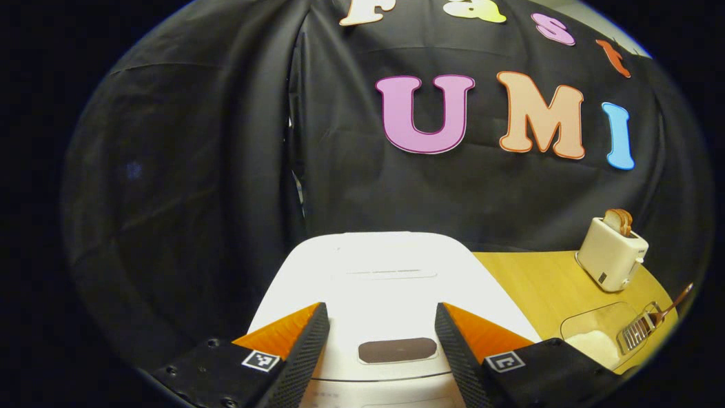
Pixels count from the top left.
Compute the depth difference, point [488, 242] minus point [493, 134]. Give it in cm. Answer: 10 centimeters.
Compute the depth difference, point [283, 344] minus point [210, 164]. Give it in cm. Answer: -37 centimeters.
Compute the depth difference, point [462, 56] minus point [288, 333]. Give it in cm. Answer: 39 centimeters.
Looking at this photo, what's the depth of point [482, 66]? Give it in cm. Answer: 48 centimeters.
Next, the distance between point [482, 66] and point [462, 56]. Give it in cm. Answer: 7 centimeters.
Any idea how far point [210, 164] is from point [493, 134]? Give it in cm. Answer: 78 centimeters.
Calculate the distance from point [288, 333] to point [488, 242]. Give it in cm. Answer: 72 centimeters.
